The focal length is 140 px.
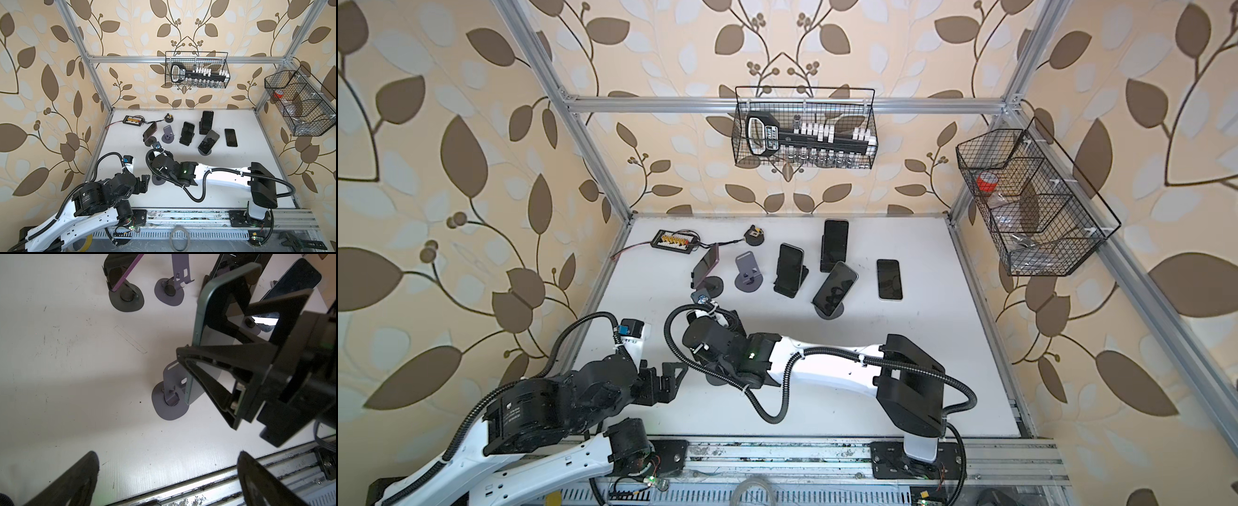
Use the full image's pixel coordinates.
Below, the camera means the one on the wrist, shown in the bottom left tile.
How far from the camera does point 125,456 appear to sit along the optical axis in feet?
0.858

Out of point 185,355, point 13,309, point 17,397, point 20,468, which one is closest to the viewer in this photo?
point 185,355

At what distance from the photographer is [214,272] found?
0.343 metres

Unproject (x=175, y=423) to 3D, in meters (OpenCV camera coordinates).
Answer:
(0.016, 0.086, 0.299)

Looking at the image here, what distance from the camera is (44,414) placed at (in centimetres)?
25.0

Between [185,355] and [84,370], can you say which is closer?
[185,355]

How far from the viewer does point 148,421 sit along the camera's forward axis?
28.7cm

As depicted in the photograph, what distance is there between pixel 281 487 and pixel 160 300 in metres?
0.401

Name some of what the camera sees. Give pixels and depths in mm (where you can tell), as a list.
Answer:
- grey phone stand (170, 382)
- green-edged phone (202, 326): 101 mm

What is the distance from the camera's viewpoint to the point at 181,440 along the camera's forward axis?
292mm

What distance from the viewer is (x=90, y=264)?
0.352 m

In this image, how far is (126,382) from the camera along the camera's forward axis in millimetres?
298

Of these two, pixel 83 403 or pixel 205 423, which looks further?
pixel 205 423

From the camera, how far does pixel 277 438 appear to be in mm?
94

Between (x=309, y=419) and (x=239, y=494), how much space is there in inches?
12.17

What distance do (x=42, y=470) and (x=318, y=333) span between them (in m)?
0.363

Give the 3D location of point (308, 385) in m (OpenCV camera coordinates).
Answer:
(0.063, 0.002, 0.063)

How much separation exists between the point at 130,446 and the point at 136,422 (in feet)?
0.137
